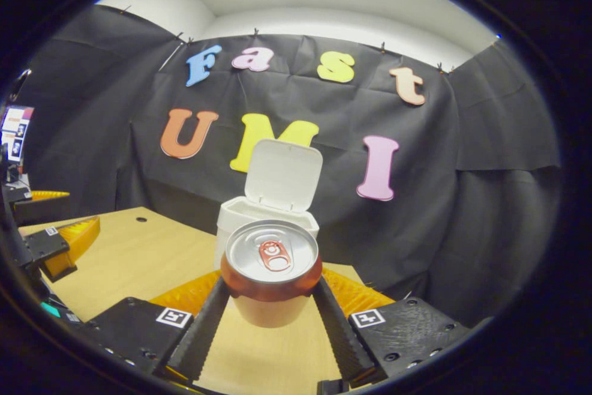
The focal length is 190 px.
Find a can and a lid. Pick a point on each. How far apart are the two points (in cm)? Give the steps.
Can: at (270, 260), depth ≈ 10.2 cm
Lid: at (286, 162), depth ≈ 50.0 cm
Gap in the image plane ≈ 11.8 cm
Depth gap = 50.0 − 10.2 = 39.8 cm
Distance = √(gap in the image plane² + depth gap²) = √(11.8² + 39.8²) = 41.5 cm
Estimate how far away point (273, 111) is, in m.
0.809
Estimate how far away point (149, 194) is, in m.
0.879
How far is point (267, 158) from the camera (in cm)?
50.3
